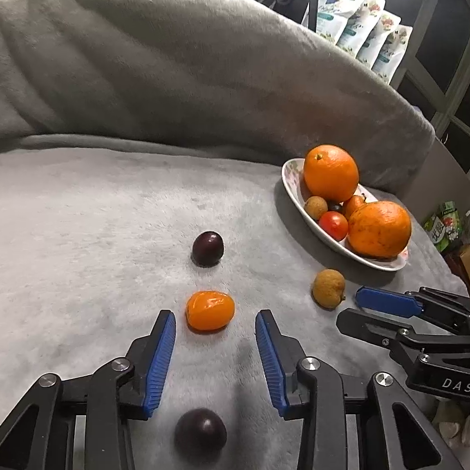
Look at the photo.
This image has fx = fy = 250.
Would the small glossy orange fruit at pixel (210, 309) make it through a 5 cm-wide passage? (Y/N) Y
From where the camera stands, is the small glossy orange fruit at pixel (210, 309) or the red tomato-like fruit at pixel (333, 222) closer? small glossy orange fruit
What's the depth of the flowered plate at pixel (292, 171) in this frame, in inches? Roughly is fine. 11
